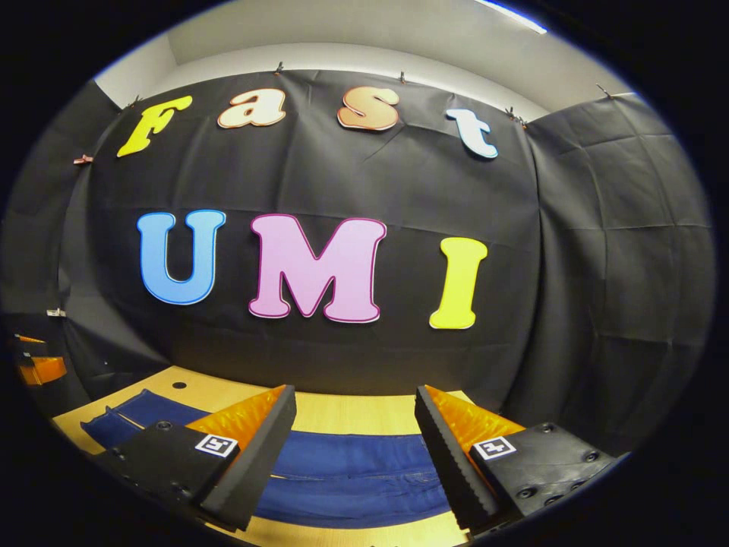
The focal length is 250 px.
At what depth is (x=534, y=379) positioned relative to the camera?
70.0 centimetres

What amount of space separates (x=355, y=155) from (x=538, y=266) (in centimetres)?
80.7

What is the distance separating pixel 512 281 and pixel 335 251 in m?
0.623

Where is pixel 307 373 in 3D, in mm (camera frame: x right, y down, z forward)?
(-169, 338, 655)

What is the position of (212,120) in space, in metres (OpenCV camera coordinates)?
(-0.546, -0.646, 0.587)

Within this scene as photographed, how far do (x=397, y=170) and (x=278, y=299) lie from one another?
21.25 inches

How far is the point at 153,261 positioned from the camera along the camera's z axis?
552 millimetres

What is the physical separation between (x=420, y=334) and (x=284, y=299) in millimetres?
407

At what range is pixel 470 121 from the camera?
72.1 centimetres

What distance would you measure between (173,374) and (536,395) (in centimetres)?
134.5

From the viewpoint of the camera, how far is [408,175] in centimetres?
66.4

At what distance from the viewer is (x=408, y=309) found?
67.4 centimetres

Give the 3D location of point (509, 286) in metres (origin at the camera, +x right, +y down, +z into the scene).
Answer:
(0.509, 0.049, 0.746)

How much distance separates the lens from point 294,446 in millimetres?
399

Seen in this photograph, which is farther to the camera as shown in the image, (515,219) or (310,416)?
(515,219)

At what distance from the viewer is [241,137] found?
601 millimetres

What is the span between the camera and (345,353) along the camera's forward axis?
0.662 metres

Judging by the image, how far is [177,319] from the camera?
584mm

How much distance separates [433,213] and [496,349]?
582mm
